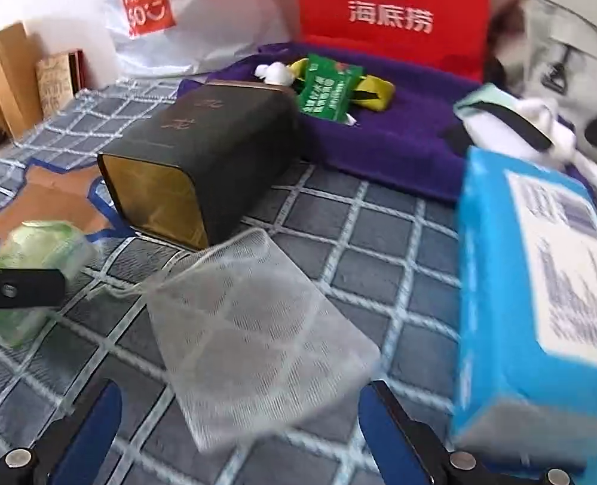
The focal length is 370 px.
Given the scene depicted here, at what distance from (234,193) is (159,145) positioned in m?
0.052

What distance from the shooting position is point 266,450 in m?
0.134

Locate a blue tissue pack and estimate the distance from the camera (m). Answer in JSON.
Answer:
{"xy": [544, 298], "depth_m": 0.122}

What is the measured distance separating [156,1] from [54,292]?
1.225ft

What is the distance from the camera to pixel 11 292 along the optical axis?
0.121 m

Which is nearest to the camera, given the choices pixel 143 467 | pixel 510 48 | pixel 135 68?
pixel 143 467

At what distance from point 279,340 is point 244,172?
0.332ft

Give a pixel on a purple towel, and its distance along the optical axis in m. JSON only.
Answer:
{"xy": [400, 119], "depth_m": 0.335}

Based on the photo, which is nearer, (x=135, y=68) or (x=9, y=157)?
(x=9, y=157)

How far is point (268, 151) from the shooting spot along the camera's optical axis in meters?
0.234

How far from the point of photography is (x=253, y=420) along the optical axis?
0.144 meters

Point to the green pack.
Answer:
(36, 263)

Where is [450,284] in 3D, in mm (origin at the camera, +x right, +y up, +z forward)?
(89, -22, 201)

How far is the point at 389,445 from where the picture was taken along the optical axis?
8.5 cm

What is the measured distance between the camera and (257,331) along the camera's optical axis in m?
0.177

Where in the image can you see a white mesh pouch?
(257, 340)

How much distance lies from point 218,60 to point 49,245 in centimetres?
34.4

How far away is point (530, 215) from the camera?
157 millimetres

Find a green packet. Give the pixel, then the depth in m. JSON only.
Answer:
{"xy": [322, 89], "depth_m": 0.327}

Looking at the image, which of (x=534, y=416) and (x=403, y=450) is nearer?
(x=403, y=450)

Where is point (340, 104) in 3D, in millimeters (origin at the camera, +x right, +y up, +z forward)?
(40, 122, 311)

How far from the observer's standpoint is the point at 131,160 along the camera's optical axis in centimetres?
18.5
